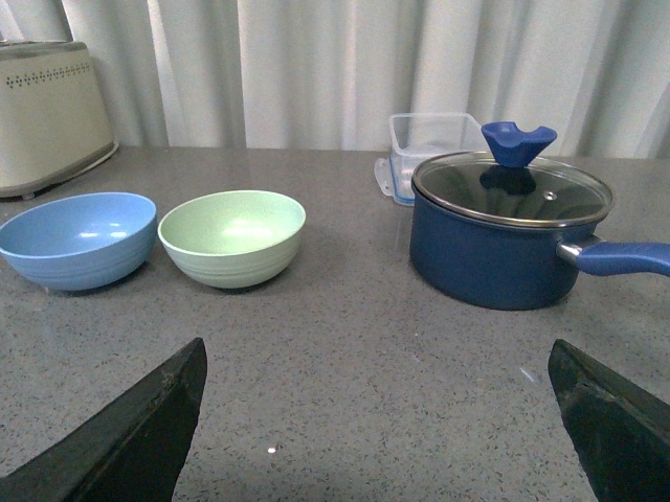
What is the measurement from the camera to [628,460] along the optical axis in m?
0.076

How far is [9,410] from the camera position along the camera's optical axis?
0.880ft

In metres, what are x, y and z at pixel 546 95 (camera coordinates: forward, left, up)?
(0.679, -0.347, 0.264)

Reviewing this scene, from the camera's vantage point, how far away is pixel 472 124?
67.1 cm

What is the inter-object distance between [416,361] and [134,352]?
0.211 metres

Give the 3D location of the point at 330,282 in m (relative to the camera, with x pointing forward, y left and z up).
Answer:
(0.391, 0.005, -0.025)

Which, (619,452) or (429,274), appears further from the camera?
(429,274)

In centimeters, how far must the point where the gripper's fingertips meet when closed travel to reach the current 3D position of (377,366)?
20.9

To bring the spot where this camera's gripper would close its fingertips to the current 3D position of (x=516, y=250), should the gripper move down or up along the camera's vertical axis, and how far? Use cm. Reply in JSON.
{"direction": "up", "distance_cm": 2.7}

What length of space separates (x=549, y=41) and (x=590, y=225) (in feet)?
1.531

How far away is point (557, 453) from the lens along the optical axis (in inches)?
9.45

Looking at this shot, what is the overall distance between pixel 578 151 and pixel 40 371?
0.851 m

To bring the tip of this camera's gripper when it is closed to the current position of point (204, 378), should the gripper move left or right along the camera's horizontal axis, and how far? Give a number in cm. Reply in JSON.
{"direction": "left", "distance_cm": 3.9}

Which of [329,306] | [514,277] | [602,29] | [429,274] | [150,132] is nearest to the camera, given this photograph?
[514,277]

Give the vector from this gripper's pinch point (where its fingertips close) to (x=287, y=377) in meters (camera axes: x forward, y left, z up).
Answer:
(0.191, 0.042, -0.062)

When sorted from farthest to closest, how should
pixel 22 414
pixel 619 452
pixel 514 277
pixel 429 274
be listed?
pixel 429 274 > pixel 514 277 > pixel 22 414 > pixel 619 452

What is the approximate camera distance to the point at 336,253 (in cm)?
43.8

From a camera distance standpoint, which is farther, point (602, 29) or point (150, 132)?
point (150, 132)

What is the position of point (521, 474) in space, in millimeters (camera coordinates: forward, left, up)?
(230, -104, -122)

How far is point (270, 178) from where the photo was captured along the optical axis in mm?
639

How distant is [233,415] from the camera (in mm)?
264

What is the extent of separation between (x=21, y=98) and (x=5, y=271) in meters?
0.262

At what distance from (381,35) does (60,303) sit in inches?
22.58

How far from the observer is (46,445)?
0.247 meters

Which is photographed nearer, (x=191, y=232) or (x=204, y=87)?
(x=191, y=232)

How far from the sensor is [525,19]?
0.637 meters

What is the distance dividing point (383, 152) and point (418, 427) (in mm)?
569
